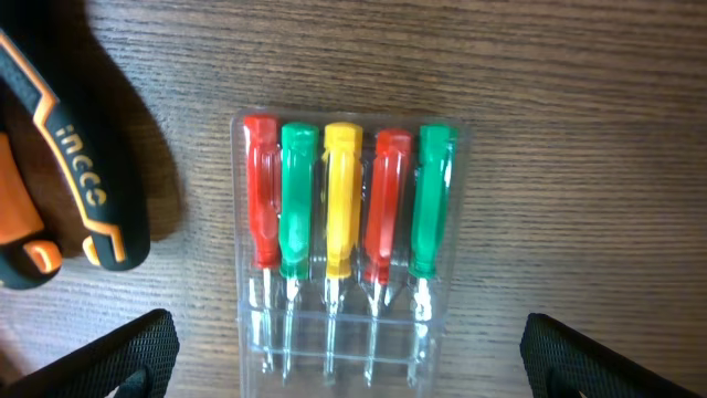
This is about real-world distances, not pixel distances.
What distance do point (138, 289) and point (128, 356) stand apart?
75mm

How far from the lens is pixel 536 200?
0.415 feet

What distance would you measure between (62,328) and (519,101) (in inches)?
7.76

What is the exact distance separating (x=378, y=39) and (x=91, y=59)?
0.095m

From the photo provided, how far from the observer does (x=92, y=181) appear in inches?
4.25

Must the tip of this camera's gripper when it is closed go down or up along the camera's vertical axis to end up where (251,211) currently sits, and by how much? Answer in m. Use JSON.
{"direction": "up", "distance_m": 0.030}

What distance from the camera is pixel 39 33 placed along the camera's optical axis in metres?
0.111

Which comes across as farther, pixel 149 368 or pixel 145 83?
pixel 145 83

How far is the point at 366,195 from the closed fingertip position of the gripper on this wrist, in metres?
0.045

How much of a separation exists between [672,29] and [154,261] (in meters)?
0.193

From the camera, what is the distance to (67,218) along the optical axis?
13.3cm

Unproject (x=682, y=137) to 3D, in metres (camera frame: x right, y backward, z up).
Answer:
(0.111, -0.119, 0.020)

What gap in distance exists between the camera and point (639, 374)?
0.063 m

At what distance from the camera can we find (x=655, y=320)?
13.8cm

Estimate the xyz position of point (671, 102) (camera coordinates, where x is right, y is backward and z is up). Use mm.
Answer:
(105, -116, 31)

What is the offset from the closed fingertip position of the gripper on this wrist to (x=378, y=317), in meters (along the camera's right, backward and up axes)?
(0.011, -0.045, -0.012)

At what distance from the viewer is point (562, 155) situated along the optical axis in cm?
12.2

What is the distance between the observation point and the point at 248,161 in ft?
0.378

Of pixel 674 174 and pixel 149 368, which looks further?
pixel 674 174

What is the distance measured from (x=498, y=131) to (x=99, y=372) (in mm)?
124

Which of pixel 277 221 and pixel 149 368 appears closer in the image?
pixel 149 368

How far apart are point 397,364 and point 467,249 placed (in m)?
0.057

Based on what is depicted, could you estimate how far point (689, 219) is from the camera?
12.7cm

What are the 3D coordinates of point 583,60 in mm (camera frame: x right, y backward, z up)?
(75, -114, 44)

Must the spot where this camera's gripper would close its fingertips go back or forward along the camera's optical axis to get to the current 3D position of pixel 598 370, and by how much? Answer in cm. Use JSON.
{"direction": "back", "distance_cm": 2.8}
